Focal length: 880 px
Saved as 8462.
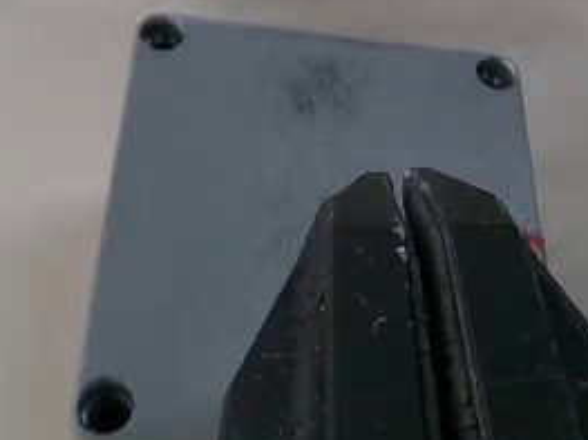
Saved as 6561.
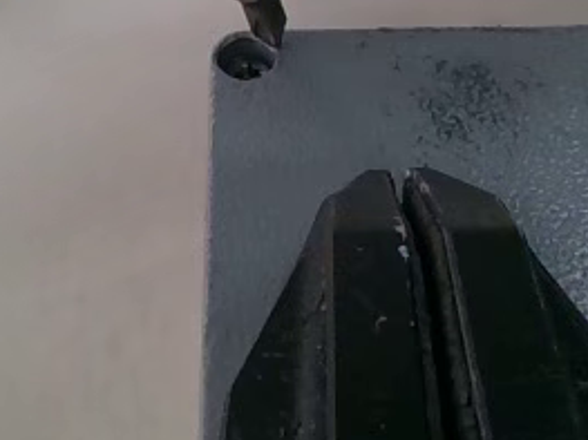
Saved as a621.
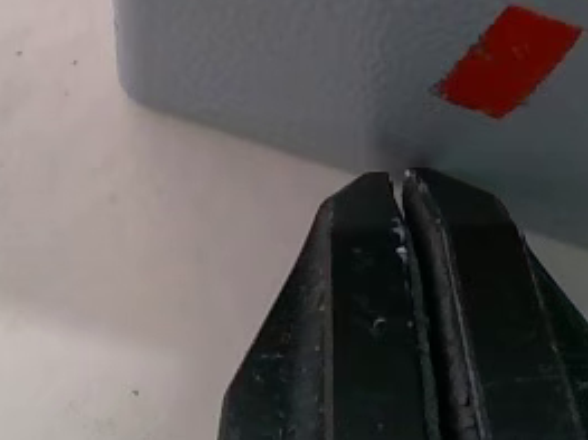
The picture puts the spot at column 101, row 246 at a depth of 10 cm.
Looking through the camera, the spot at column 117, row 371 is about 9 cm away.
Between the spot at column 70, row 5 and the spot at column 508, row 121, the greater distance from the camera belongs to the spot at column 70, row 5.
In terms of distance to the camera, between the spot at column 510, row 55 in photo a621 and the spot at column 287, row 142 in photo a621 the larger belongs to the spot at column 287, row 142 in photo a621.
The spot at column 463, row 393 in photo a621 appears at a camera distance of 6 cm.
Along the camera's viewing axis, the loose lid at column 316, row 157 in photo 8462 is 15 cm out.
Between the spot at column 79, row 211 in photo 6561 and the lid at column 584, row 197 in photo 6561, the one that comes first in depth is the lid at column 584, row 197 in photo 6561.
